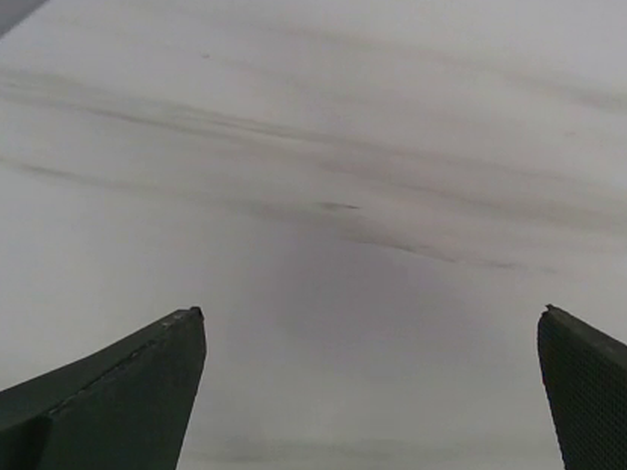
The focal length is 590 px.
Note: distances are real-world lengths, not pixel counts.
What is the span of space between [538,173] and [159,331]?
0.20 meters

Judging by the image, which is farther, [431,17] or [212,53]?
[431,17]

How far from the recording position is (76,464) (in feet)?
0.29

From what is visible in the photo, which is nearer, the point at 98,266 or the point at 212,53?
the point at 98,266

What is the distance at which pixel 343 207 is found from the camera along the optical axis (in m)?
0.25

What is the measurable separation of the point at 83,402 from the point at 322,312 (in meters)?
0.15

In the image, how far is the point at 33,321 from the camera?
227mm

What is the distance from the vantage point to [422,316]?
0.24 meters

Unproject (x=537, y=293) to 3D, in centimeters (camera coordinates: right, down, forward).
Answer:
(9.6, 2.5, 24.5)

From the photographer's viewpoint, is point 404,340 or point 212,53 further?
point 212,53

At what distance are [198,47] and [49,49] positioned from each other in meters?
0.06

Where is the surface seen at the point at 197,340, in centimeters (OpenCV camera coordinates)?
(-2.7, 2.5, 14.3)

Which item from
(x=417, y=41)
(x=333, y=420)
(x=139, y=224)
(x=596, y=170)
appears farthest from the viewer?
(x=417, y=41)

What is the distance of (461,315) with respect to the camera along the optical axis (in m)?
0.24

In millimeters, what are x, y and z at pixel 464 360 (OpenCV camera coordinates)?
(61, 50, 232)

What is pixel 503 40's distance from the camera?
29.9 cm

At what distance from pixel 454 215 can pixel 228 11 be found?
0.15 meters

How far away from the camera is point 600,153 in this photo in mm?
277

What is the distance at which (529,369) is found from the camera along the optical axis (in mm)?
232

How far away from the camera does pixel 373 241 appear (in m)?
0.25

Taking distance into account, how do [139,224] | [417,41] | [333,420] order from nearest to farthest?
1. [333,420]
2. [139,224]
3. [417,41]

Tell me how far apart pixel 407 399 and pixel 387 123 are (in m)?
0.12

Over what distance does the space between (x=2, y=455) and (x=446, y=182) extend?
0.720 feet
